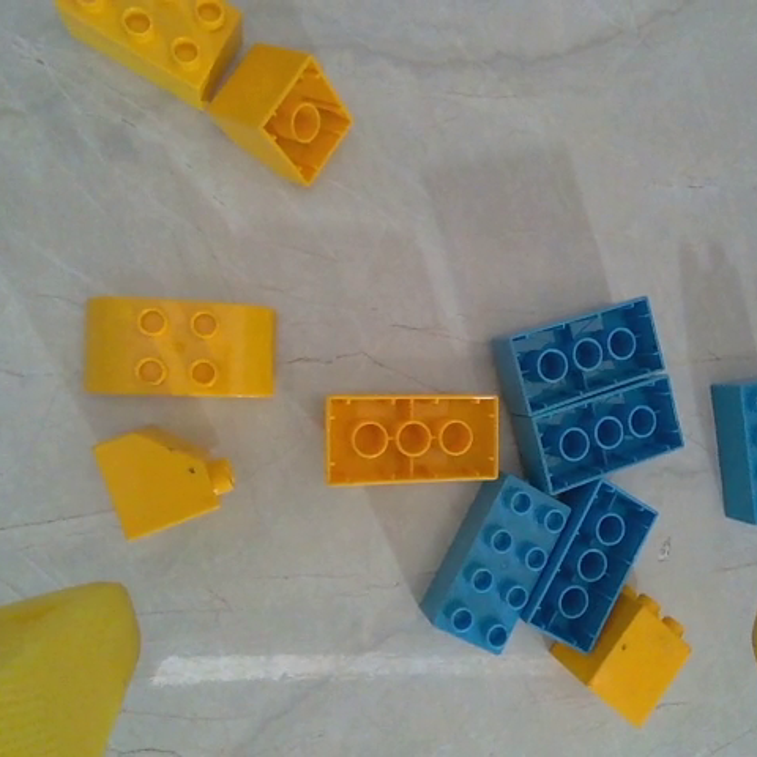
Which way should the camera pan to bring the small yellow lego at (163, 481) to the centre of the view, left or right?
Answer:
left
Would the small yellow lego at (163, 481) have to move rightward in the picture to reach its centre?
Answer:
yes
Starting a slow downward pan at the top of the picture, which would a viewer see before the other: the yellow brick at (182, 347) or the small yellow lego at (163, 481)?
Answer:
the yellow brick
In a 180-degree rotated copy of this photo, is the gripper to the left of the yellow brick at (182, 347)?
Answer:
yes
